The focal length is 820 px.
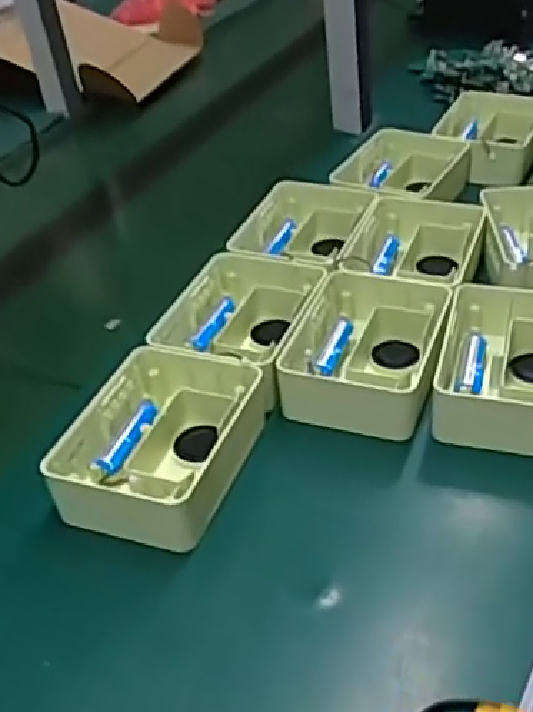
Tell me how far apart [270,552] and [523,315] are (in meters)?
0.291

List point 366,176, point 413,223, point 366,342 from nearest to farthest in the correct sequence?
point 366,342 → point 413,223 → point 366,176

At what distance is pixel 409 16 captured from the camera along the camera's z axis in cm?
138.9

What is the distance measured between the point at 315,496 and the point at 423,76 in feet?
2.639

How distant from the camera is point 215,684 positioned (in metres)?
0.451

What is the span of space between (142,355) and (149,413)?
0.046 metres

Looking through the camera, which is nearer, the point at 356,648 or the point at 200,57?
the point at 356,648

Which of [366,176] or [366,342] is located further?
[366,176]

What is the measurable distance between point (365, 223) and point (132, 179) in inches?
32.86

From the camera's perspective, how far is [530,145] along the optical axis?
0.884m

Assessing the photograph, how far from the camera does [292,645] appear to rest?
46.9 centimetres

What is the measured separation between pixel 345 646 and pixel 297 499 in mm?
114

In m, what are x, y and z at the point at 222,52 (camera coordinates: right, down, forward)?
(-0.074, -0.513, 1.428)

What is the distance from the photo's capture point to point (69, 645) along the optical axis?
0.474 metres

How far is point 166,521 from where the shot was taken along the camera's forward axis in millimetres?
506

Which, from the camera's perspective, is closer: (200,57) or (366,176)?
(366,176)

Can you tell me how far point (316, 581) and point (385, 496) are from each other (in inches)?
3.64

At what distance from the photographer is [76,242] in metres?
1.420

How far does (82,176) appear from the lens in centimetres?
131.7

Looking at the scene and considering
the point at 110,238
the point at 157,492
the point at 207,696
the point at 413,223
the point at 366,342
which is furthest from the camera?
the point at 110,238

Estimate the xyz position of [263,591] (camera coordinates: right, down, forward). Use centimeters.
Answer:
(-0.2, 14.6, 49.9)

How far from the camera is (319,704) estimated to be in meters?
0.440

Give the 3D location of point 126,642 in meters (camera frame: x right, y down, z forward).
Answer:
(-0.082, 0.168, 0.473)
